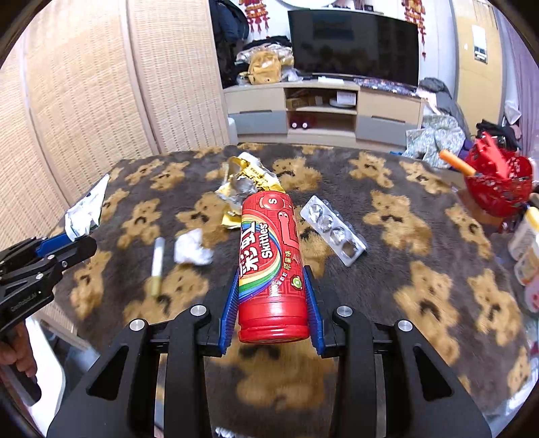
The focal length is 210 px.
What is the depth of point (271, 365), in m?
0.16
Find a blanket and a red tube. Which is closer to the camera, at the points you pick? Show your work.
Blanket: at (420, 242), depth ≈ 23.2 cm
Red tube: at (269, 262), depth ≈ 10.0 cm
Compare the depths: 10.0 < 23.2
Answer: red tube
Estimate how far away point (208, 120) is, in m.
0.94
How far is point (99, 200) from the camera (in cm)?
17.5
